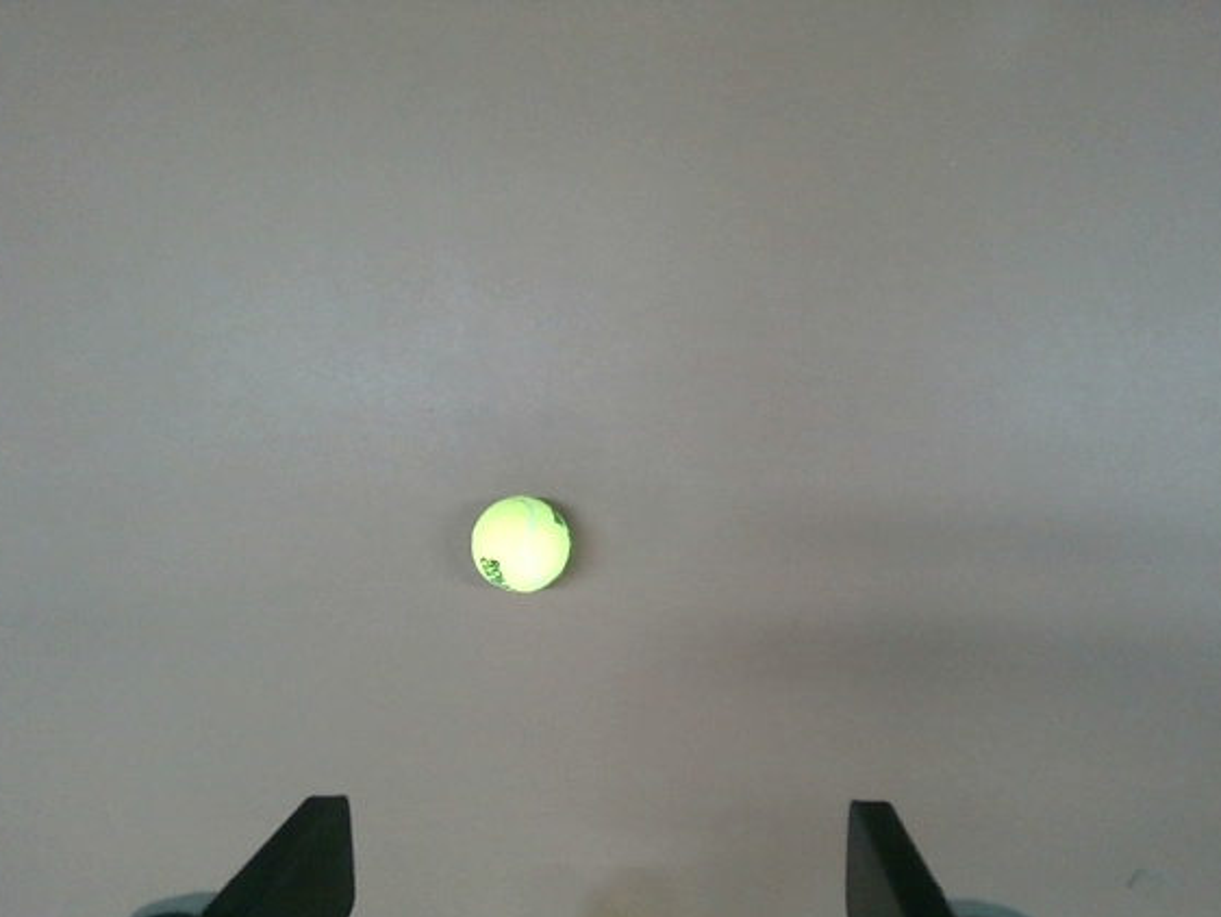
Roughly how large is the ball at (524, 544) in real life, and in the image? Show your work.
Actual span ≈ 6.8 cm
Endpoints: (472, 544), (570, 544)
Span in pixels = 570 - 472 = 98 px
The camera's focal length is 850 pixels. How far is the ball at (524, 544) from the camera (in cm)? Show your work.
Distance from the camera = focal length * actual span / span in pixels = 850 * 6.8 / 98 = 59.0 cm
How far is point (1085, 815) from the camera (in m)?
0.653
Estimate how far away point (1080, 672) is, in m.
0.640
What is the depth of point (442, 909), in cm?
66.7
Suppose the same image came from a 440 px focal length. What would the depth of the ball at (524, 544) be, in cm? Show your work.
Distance from the camera = focal length * actual span / span in pixels = 440 * 6.8 / 98 = 30.5 cm
